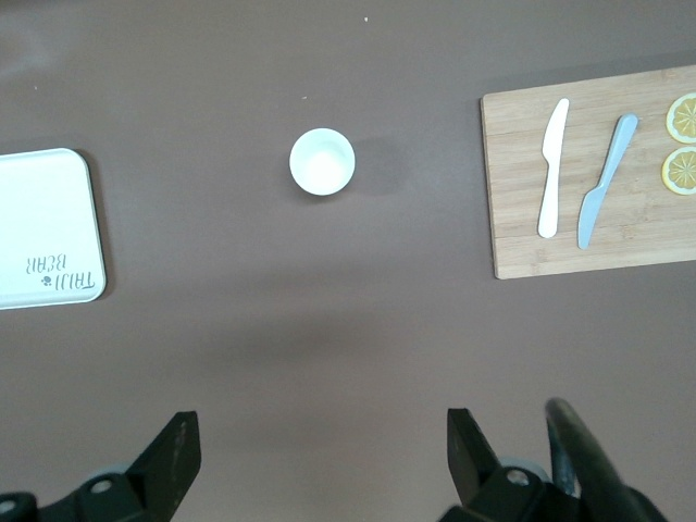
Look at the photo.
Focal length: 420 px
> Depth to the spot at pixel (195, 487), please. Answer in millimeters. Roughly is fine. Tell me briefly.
Maybe 635 mm.
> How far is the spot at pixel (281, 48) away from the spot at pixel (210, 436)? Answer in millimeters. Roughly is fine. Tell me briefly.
About 561 mm, straight-line.
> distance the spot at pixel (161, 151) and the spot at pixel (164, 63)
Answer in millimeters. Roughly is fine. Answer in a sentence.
It's about 119 mm.
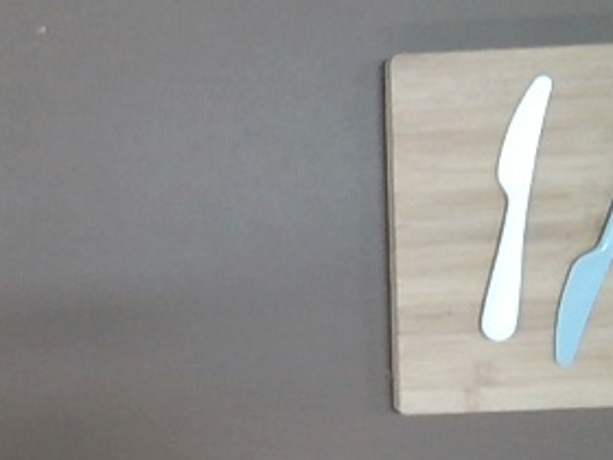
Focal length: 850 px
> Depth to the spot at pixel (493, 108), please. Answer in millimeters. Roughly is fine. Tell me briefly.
Maybe 587 mm.
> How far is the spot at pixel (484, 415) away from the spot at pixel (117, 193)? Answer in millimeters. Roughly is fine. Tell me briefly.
About 293 mm, straight-line.
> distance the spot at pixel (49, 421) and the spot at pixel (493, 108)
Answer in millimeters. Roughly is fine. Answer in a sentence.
It's about 362 mm.
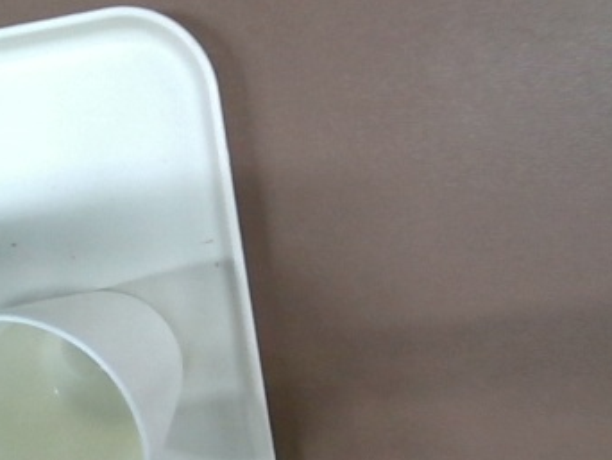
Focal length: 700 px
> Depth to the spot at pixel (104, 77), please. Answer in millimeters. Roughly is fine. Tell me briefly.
Maybe 246 mm.
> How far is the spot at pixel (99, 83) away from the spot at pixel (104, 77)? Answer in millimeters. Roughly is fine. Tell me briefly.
About 3 mm, straight-line.
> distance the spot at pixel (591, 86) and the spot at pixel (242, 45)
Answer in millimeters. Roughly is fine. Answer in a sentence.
It's about 122 mm.
